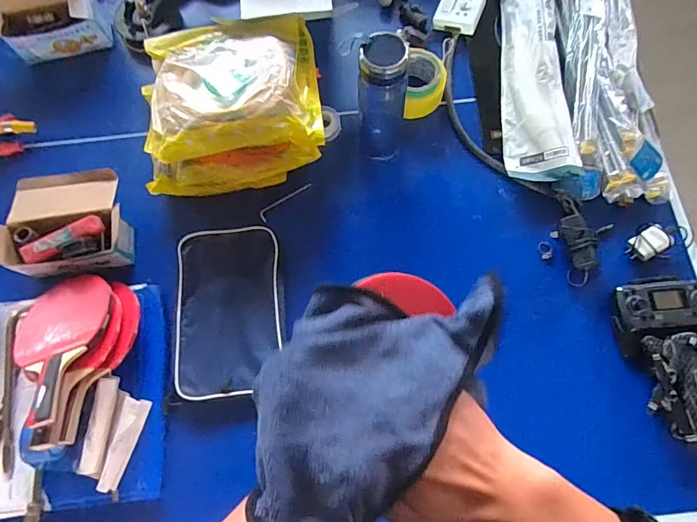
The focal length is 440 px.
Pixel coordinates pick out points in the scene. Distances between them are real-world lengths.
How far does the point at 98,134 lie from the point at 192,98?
1.054 ft

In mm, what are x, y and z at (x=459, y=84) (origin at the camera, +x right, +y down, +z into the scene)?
(213, -338, 832)

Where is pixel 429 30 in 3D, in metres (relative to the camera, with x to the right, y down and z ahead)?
(0.165, -0.467, 0.879)

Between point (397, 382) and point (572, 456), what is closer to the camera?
point (397, 382)

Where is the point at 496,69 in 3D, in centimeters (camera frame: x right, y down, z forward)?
(28.6, -36.9, 83.6)

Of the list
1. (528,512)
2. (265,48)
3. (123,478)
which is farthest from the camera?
(265,48)

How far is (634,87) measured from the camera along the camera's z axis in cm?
77.1

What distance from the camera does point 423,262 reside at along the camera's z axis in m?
0.785

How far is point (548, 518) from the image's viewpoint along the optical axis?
0.284 m

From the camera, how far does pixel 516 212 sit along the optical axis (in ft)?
2.506

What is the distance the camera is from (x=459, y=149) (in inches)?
31.59

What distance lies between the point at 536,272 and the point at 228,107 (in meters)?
0.572

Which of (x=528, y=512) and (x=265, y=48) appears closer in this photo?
(x=528, y=512)

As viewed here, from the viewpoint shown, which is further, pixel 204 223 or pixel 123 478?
pixel 204 223

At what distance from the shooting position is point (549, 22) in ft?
2.577

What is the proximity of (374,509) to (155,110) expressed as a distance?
0.655m

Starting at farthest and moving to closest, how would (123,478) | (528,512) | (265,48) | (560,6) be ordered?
1. (560,6)
2. (265,48)
3. (123,478)
4. (528,512)

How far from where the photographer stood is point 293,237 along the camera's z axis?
764mm

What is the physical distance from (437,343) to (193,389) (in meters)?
0.486

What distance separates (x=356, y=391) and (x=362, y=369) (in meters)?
0.017

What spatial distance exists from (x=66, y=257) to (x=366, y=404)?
24.45 inches

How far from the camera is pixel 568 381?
73.3 cm

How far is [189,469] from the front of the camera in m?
0.720
